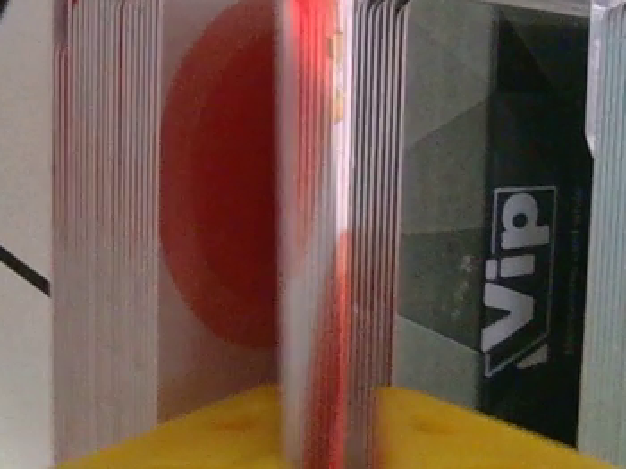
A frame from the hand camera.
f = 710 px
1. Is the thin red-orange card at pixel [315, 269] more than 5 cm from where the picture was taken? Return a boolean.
true
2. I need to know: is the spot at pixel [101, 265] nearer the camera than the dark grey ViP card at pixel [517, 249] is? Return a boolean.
true
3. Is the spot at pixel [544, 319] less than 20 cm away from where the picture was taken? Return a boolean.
true
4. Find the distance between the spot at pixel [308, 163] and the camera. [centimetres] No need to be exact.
9 cm
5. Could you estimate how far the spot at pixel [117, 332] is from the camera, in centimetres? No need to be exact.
9 cm
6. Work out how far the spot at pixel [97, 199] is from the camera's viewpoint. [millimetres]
89 mm
